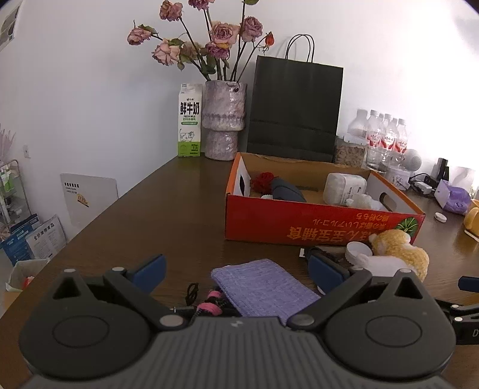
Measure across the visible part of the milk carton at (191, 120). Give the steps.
Real size ≈ 7.2 cm
Endpoints: (177, 120), (201, 120)
Size in the image = 201 - 177 = 24 px
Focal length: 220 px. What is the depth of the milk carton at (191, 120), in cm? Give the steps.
Distance from the camera = focal length × real size / size in the image = 220 × 7.2 / 24 = 66.0 cm
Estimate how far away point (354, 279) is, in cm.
8.1
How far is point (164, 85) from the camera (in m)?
0.69
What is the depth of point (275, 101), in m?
0.58
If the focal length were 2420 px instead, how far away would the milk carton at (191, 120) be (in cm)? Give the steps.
Distance from the camera = focal length × real size / size in the image = 2420 × 7.2 / 24 = 726.0 cm
